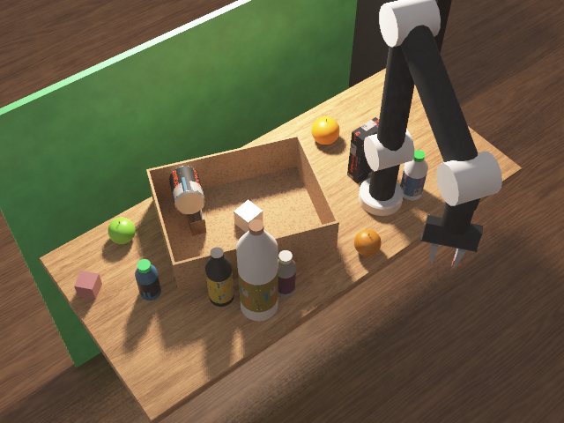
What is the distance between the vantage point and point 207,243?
184.9 cm

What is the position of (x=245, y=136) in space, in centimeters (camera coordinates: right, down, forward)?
(-11.6, -23.9, 235.1)

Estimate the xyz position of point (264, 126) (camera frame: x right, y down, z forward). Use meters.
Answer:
(-0.055, -0.274, 2.383)

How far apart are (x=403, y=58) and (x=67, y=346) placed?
5.125 feet

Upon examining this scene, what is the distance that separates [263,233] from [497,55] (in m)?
2.536

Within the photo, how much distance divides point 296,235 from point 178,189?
0.308 meters

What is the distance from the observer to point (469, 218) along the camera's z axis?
1.500 metres

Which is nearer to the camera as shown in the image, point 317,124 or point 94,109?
point 94,109

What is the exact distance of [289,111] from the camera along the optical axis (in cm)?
241.5

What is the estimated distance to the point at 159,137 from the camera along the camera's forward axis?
2096mm

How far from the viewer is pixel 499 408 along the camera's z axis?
8.270 feet

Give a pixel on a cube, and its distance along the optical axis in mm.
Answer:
(247, 215), 1839 mm

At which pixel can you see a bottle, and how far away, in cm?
[257, 272], 155.8 cm

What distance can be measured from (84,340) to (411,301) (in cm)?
119.4

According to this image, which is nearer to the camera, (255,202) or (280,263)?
(280,263)

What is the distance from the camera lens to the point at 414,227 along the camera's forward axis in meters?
1.887

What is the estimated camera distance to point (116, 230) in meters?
1.806

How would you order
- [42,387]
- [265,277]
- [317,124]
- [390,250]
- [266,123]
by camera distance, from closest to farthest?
1. [265,277]
2. [390,250]
3. [317,124]
4. [266,123]
5. [42,387]

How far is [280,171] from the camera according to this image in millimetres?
1998
